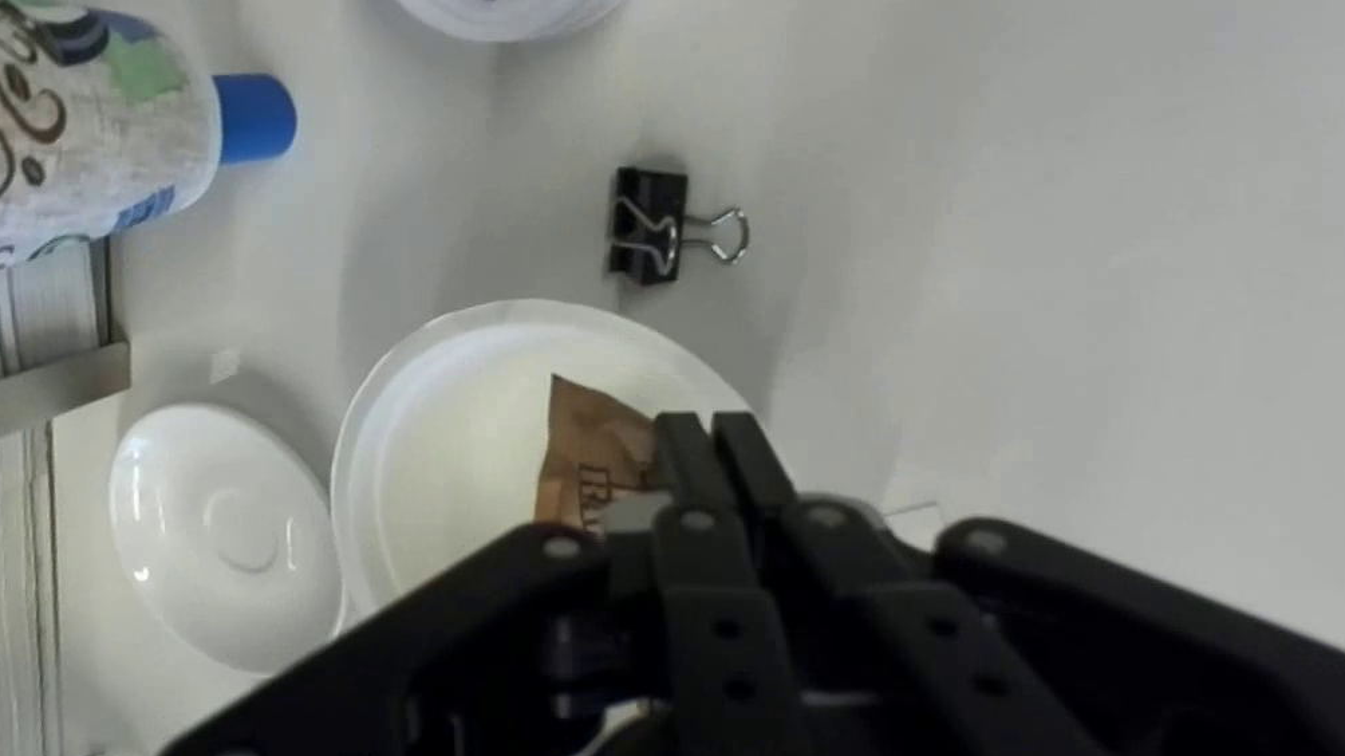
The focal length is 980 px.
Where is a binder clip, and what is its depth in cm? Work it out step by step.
Location: (657, 231)
Edge pixels: (610, 222), (749, 241)
Size in pixels = sqrt((749 - 610)^2 + (241 - 222)^2) = 140 px
Real size: about 4.2 cm
Distance = focal length * real size / size in pixels = 980 * 4.2 / 140 = 29.4 cm
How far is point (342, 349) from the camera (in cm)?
36.5
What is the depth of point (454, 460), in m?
0.33
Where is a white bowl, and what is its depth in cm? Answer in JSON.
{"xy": [223, 528], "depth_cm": 40.8}
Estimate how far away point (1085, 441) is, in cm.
26.6
